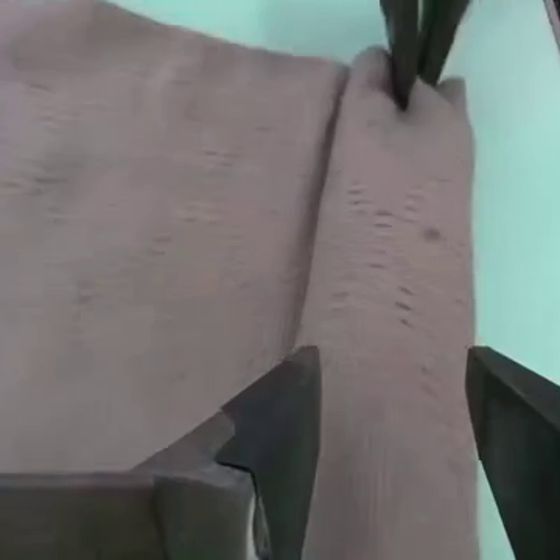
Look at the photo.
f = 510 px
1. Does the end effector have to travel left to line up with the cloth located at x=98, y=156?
Yes.
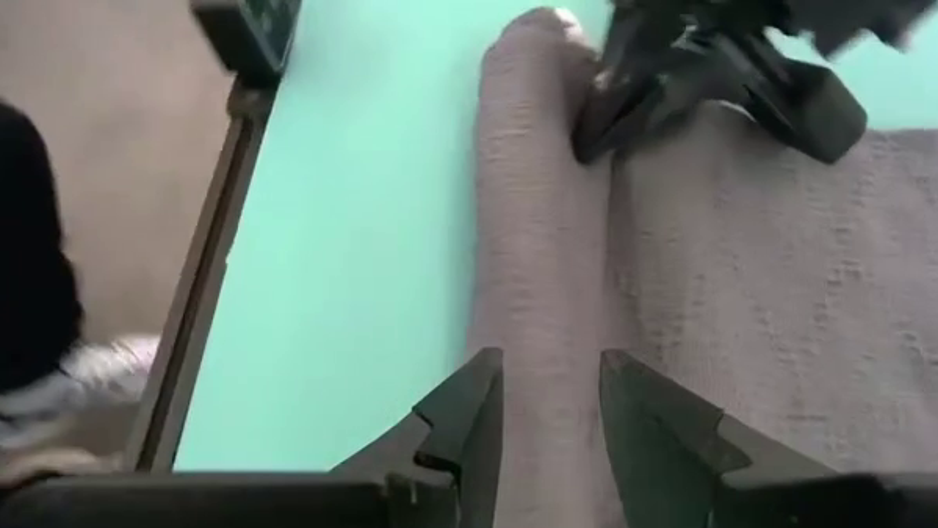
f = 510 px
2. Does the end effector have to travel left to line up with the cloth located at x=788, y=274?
No.
